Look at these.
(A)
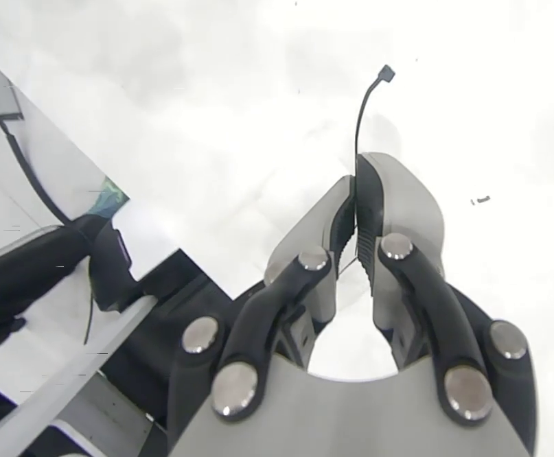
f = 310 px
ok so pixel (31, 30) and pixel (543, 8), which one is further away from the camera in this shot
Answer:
pixel (31, 30)
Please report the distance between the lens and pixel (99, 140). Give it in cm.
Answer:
25.7 cm
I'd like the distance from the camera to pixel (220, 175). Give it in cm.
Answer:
23.6 cm
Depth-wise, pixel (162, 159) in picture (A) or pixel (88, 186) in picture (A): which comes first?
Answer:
pixel (162, 159) in picture (A)
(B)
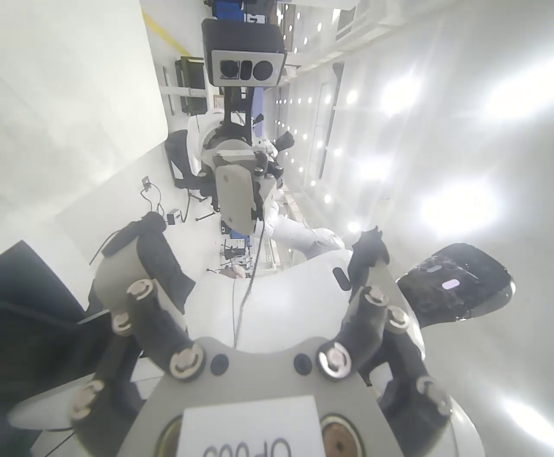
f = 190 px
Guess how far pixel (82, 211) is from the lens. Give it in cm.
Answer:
109.1 cm
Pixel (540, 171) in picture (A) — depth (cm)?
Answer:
15.3 cm
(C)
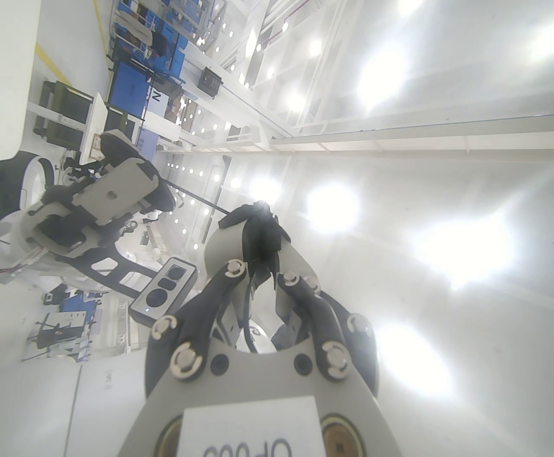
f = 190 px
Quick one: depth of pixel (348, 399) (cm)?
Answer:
5.7 cm
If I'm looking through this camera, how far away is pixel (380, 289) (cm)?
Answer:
225.0 cm
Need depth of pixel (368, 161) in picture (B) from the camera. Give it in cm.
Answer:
475.5 cm
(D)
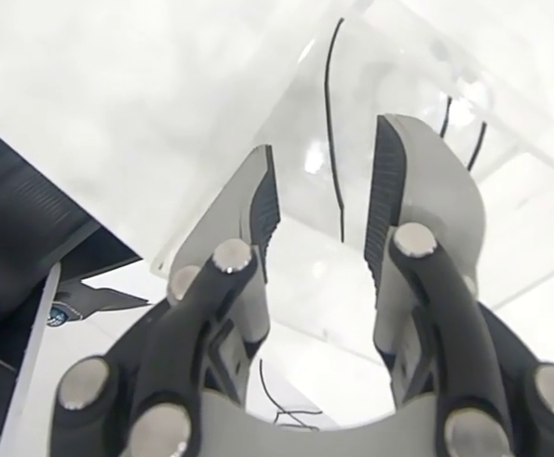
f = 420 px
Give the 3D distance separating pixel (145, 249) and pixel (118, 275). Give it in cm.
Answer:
58.6 cm
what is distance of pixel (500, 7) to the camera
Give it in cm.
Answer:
9.9 cm
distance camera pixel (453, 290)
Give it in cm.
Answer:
7.8 cm
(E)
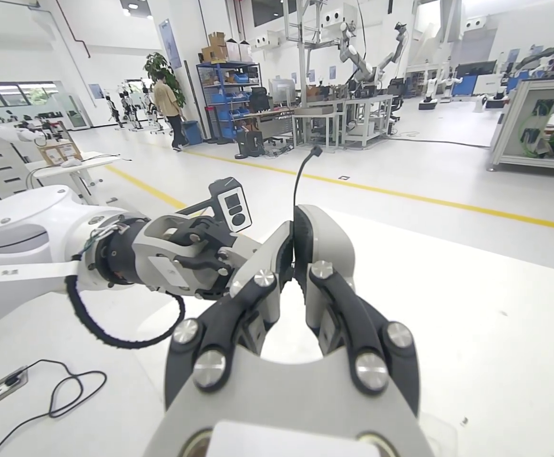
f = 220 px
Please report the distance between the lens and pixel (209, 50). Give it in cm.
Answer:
425.5 cm
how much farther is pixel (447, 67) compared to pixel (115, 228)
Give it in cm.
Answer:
441.3 cm
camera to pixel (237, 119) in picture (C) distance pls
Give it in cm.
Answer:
380.7 cm
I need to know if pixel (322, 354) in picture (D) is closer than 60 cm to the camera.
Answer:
yes
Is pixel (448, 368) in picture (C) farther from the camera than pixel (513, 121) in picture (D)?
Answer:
yes
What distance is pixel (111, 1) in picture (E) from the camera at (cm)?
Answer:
497.8 cm
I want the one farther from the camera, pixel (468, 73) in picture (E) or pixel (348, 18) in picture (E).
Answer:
pixel (468, 73) in picture (E)
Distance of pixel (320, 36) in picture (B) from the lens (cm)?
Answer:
528.5 cm
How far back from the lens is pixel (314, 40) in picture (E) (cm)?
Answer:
378.1 cm
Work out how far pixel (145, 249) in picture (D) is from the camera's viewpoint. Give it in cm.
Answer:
19.0 cm
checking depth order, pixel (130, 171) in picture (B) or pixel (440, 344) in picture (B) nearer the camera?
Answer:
pixel (130, 171) in picture (B)
